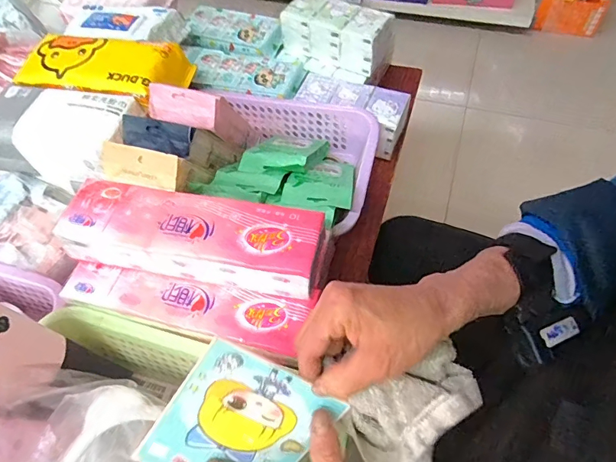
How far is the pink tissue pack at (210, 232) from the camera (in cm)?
44.0
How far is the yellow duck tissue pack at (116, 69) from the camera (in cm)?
59.0
